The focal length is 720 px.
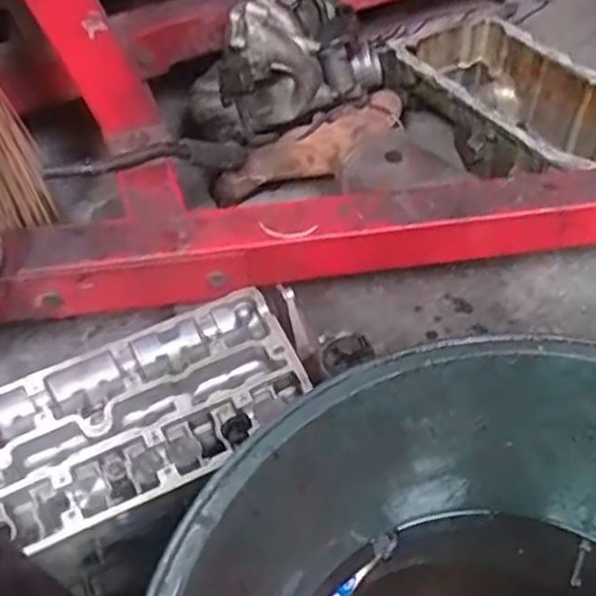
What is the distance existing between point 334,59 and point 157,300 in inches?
18.04

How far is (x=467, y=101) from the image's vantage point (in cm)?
109.4

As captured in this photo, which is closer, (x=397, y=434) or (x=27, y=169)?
(x=397, y=434)

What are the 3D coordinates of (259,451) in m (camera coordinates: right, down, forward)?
(-0.030, 0.122, 0.570)

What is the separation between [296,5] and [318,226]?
0.458m

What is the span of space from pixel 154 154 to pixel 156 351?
0.989ft

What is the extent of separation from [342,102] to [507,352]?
0.615 metres

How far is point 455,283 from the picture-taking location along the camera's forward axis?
103.1 centimetres

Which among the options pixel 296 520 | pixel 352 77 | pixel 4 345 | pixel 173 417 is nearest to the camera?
pixel 296 520

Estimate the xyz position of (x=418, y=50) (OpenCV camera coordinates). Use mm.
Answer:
(205, -416, 1243)

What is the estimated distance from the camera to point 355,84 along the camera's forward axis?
3.742ft

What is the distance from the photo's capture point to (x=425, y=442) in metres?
0.686

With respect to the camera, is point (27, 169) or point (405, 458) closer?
point (405, 458)

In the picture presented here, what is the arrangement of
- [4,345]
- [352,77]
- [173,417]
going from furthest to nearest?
[352,77] → [4,345] → [173,417]

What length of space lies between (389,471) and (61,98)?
887 mm

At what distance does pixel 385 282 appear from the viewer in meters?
1.020

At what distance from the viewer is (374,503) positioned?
2.405 ft

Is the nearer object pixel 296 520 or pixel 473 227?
pixel 296 520

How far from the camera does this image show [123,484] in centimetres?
70.9

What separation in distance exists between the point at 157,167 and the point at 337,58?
323 mm

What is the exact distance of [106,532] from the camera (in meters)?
0.711

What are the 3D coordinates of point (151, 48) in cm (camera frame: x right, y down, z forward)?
(-22.6, -38.8, 117.8)

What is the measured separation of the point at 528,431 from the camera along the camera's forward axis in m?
0.688
